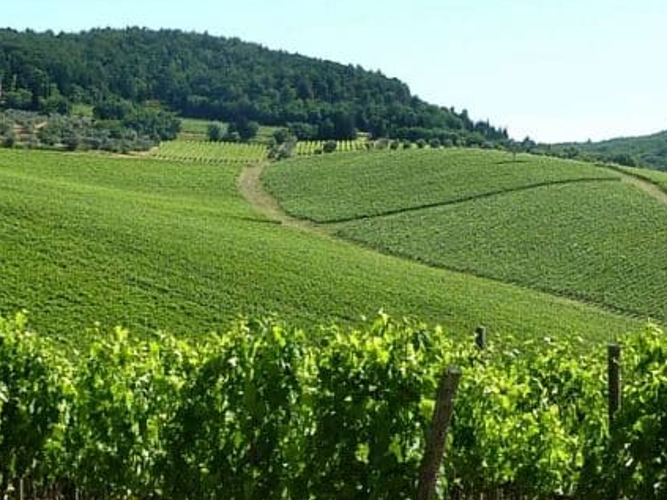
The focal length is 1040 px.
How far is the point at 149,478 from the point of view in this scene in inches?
668

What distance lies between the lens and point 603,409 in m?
17.4

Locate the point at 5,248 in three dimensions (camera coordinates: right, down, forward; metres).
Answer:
(-20.36, -0.11, 65.90)

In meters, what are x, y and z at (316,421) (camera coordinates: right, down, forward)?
(-0.20, 2.05, 12.48)

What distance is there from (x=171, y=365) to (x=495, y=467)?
5.80 m

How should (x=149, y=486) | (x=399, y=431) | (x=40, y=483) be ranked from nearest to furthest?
(x=399, y=431), (x=149, y=486), (x=40, y=483)

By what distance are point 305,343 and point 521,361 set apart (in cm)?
1106

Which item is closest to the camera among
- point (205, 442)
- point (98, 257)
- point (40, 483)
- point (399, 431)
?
point (399, 431)

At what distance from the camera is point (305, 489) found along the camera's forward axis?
40.8 feet

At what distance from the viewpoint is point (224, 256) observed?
71.1 meters

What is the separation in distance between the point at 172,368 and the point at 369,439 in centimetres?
658

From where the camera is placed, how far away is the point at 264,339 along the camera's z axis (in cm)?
1298

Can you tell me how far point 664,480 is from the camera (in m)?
13.8

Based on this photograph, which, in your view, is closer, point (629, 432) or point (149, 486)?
point (629, 432)

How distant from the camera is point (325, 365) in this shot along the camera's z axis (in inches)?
486

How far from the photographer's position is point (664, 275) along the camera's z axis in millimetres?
75214

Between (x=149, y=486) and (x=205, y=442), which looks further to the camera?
(x=149, y=486)

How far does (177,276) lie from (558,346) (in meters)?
45.1

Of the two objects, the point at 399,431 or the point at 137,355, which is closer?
the point at 399,431

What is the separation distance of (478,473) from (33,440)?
7.40 meters

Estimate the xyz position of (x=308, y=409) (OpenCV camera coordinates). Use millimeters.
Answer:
(-291, 1901, 12479)

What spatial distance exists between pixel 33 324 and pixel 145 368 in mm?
37959

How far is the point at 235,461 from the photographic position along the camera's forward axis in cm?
1347
